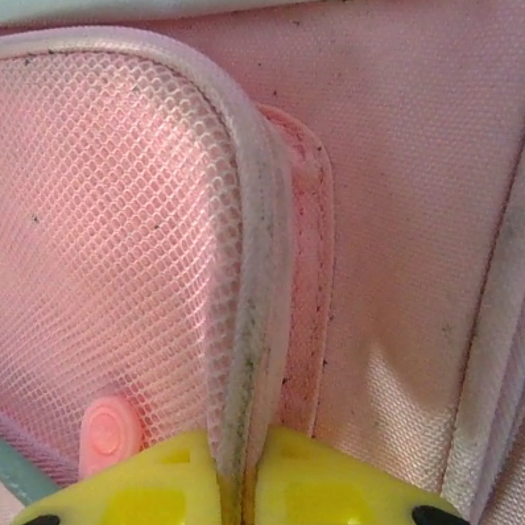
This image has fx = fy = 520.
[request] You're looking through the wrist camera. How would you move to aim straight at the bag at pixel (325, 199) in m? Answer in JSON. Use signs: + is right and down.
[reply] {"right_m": 0.018, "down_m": -0.039}
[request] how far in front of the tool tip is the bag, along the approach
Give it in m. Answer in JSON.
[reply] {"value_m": 0.026}
